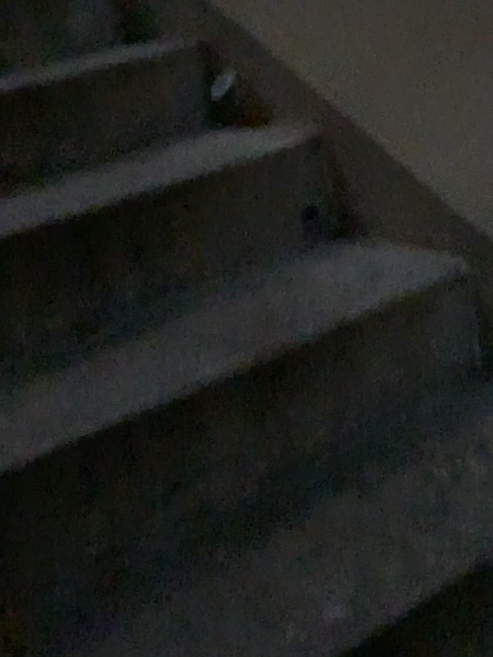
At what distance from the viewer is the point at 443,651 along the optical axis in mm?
1088

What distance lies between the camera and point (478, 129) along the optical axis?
1.34 m

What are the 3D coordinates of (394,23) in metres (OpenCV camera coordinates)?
(0.22, -0.45, 1.41)

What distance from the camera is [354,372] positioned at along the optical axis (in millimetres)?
1371

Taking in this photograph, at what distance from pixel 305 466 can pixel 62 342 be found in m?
0.40

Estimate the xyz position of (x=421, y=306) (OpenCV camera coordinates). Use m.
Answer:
(0.26, -0.03, 1.42)

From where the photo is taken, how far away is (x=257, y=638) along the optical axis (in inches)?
39.7

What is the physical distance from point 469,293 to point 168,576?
643 mm

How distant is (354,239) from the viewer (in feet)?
5.36

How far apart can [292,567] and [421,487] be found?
20cm

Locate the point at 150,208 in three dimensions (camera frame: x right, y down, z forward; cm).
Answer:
(-15, -19, 149)

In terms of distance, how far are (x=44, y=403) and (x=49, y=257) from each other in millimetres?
309

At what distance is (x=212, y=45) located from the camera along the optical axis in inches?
71.8

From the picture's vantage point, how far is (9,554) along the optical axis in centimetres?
110

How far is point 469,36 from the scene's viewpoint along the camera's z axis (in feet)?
4.26

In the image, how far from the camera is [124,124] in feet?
5.81
